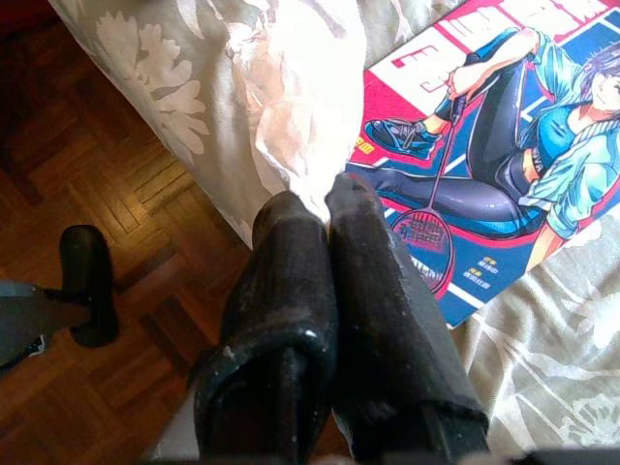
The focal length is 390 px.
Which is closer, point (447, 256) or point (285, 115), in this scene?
point (285, 115)

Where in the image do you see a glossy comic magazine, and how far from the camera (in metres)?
(505, 125), 0.215 metres

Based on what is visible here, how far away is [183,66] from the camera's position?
0.234m

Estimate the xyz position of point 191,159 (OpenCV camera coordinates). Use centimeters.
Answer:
(-7.7, -4.6, 26.0)

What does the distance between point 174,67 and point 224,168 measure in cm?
6.6

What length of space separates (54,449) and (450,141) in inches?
31.25

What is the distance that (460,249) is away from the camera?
216 millimetres

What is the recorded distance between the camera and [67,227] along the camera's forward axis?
2.169ft

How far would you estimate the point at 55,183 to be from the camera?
664 mm

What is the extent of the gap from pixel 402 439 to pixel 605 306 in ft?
0.756

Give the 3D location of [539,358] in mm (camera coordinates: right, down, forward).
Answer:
(136, 76, 227)

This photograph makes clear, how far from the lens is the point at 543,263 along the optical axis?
0.221 meters

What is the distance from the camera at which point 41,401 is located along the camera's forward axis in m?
0.660

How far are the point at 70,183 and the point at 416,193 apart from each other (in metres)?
0.646

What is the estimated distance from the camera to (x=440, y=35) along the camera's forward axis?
0.213m

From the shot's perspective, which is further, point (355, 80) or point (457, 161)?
point (457, 161)

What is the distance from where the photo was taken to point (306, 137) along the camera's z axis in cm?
8.8

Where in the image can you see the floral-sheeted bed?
(195,86)

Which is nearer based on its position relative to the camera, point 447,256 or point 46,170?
point 447,256
